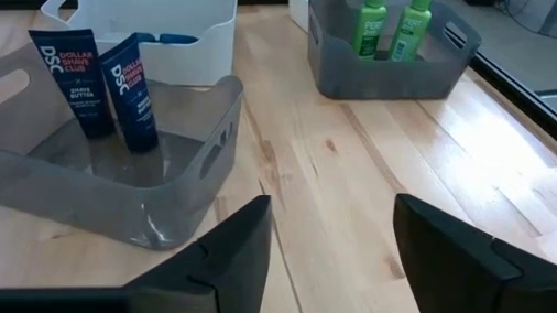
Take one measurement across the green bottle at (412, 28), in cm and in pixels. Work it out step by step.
Physical size ≈ 3.6 cm
Opposite edges: (398, 23), (424, 32)
Apparent size = sqrt((424 - 398)^2 + (32 - 23)^2) = 28 px
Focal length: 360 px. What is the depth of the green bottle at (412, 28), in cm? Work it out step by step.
Depth = focal length * physical size / apparent size = 360 * 3.6 / 28 = 46.3 cm
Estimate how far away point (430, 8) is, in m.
0.506
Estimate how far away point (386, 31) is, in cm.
49.7
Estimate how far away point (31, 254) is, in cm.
25.6
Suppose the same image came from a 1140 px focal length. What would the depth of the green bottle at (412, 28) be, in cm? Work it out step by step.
Depth = focal length * physical size / apparent size = 1140 * 3.6 / 28 = 146.6 cm
